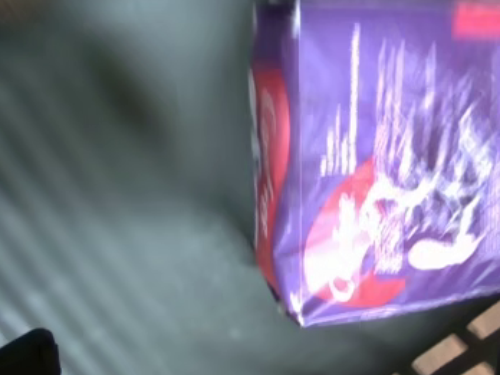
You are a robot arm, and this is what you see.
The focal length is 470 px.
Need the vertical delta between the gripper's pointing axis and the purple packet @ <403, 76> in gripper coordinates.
Up: 0.04 m.
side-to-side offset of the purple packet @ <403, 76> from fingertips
Right: 0.05 m.
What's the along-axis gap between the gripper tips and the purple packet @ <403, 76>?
0.10 m.
